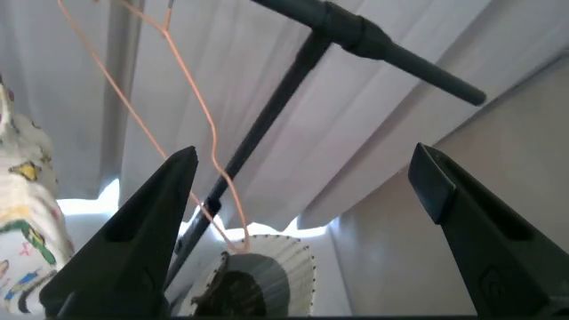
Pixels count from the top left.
[request] What's the depth of the spot at (380, 78) in this frame (cm)? Round it. Leave out the unit.
[reply] 74
[request] what is distance of the spot at (152, 92) to the camera
Measure in cm. Round it. Leave out the unit.
[reply] 70
[request] How far is the spot at (514, 114) from where the picture was taken (cm)? Round it. Leave out the unit.
[reply] 95
[request] depth of the spot at (135, 138)
Measure in cm. Round it. Leave out the unit.
[reply] 81
